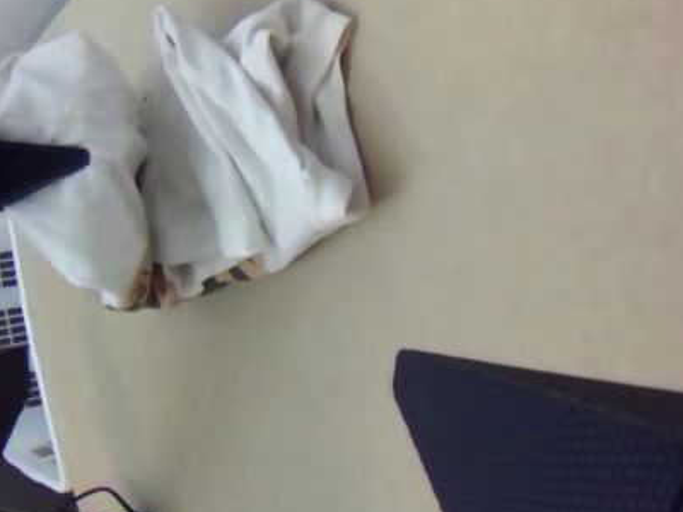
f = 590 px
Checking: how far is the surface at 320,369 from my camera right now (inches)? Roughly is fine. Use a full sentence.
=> Relative to the camera, the surface at 320,369 sits at a depth of 17in.
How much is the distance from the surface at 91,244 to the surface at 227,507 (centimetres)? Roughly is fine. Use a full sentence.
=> A string stretched from the surface at 91,244 to the surface at 227,507 would measure 31cm.
